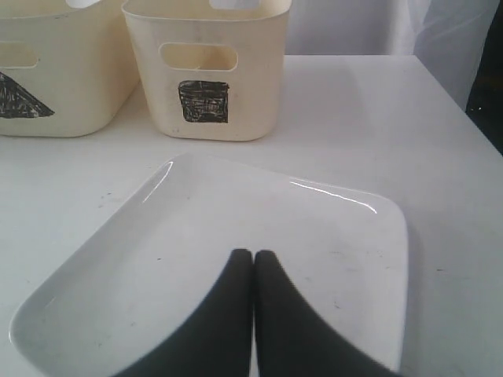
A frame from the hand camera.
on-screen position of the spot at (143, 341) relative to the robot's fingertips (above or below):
below
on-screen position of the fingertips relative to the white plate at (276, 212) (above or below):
below
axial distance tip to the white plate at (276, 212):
23 cm
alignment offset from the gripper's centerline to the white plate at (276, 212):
3 cm right / 9 cm down
